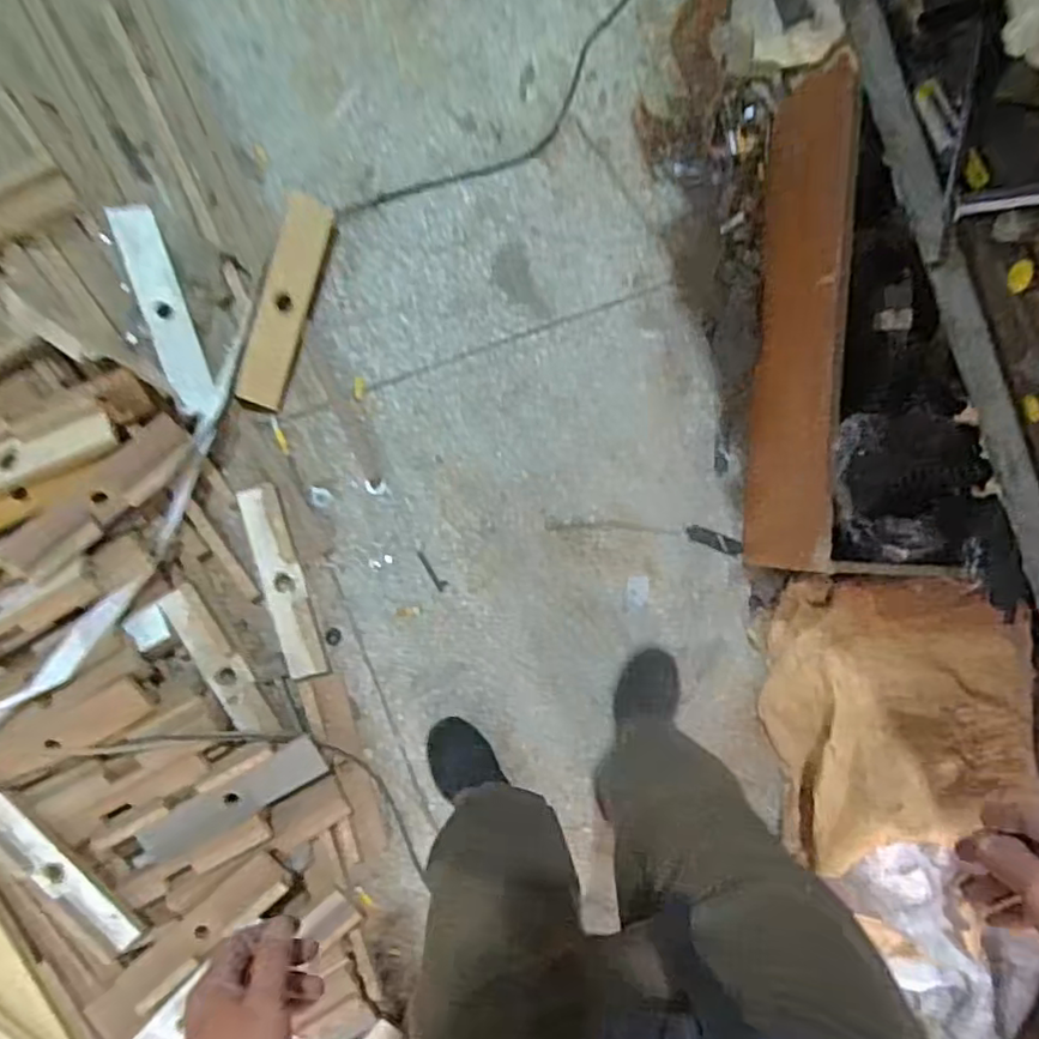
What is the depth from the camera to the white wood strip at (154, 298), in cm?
112.2
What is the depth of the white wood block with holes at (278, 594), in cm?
119.8
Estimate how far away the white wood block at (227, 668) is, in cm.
119.3
